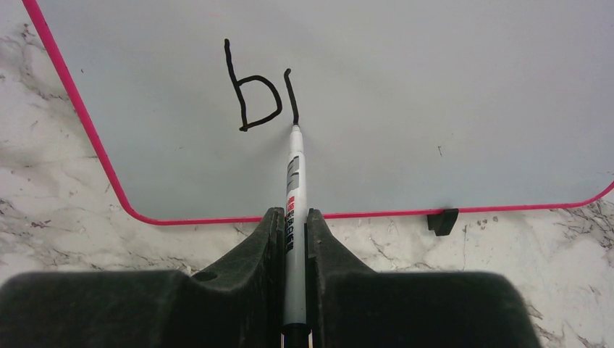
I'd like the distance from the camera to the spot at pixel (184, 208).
Depth: 9.6 in.
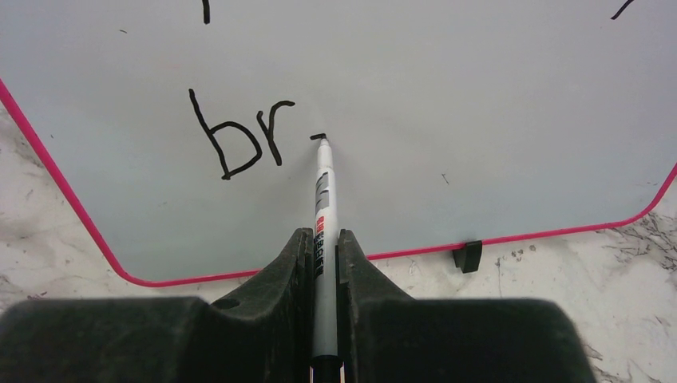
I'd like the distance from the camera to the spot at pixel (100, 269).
Depth: 11.1 in.
